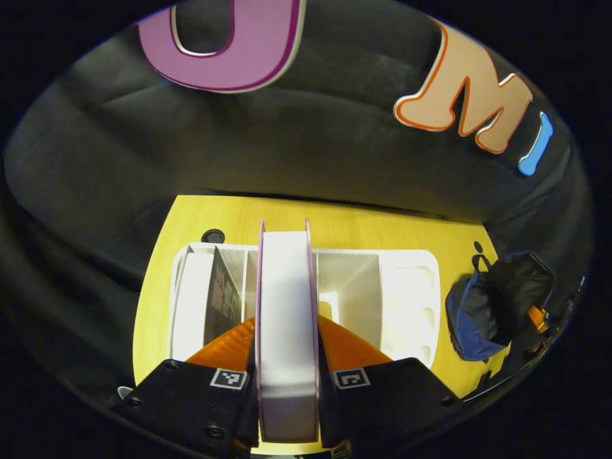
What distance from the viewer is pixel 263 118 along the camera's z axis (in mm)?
262

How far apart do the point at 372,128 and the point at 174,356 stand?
391mm

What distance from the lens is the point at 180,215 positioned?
44.2 cm

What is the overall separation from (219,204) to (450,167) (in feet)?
1.81

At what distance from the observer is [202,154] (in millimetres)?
329

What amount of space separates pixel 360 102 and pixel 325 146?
0.367ft

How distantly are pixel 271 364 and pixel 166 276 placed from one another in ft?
1.28

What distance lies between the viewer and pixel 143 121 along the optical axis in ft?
0.71

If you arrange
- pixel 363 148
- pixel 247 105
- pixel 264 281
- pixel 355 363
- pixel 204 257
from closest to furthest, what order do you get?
pixel 355 363 < pixel 264 281 < pixel 204 257 < pixel 247 105 < pixel 363 148

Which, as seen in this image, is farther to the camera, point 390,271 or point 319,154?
point 319,154

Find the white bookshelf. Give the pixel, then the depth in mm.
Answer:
(410, 299), 248 mm

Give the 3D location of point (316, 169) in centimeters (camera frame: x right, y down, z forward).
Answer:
(2.2, -13.3, 38.2)

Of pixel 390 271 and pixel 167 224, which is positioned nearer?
pixel 390 271

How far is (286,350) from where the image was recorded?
0.287ft

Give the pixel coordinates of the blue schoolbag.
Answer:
(486, 312)

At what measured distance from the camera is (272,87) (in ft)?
0.67

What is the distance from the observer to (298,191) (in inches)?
18.17

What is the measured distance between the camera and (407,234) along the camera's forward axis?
528 mm

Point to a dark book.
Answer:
(222, 296)

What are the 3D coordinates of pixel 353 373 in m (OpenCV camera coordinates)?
(0.021, 0.067, 0.063)
